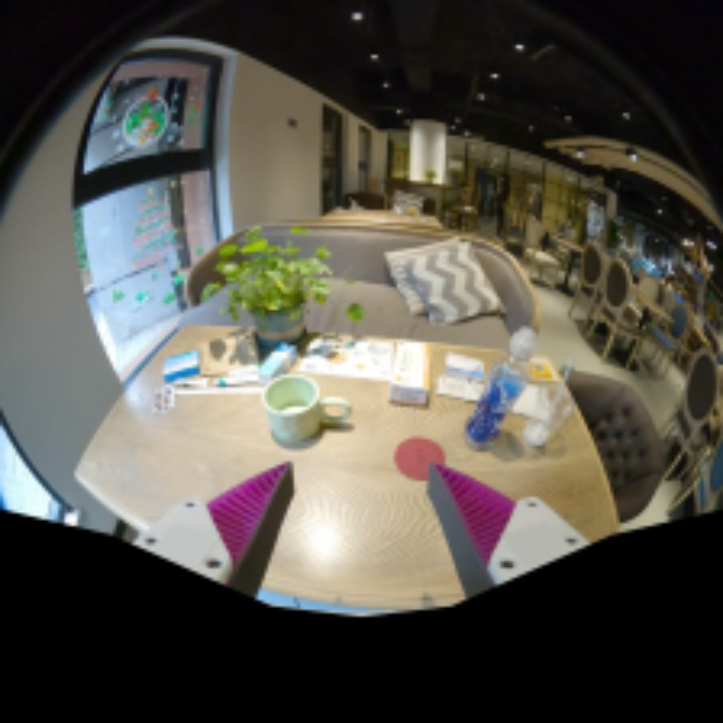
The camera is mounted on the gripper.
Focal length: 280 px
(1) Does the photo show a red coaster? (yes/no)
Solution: yes
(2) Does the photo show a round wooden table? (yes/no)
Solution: yes
